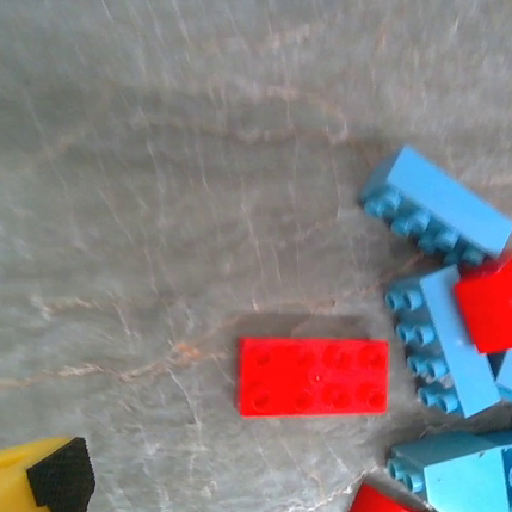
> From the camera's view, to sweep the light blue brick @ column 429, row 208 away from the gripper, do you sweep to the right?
yes
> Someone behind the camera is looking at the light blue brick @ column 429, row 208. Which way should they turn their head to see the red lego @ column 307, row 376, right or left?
left
